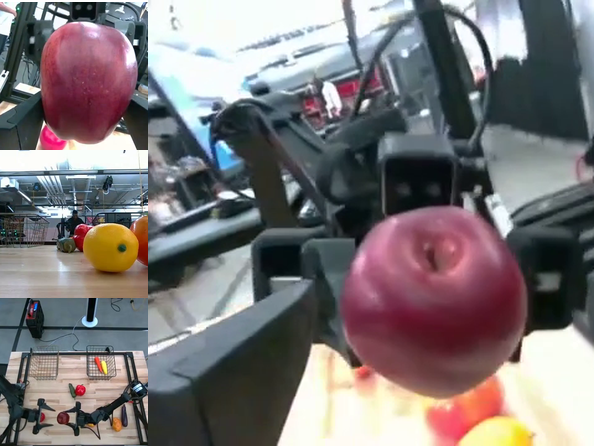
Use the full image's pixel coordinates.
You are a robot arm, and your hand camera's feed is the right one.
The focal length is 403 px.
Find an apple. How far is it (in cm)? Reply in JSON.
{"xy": [432, 305], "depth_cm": 12.7}
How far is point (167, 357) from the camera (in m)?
0.065
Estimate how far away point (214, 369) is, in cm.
6.3
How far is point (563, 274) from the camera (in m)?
0.233
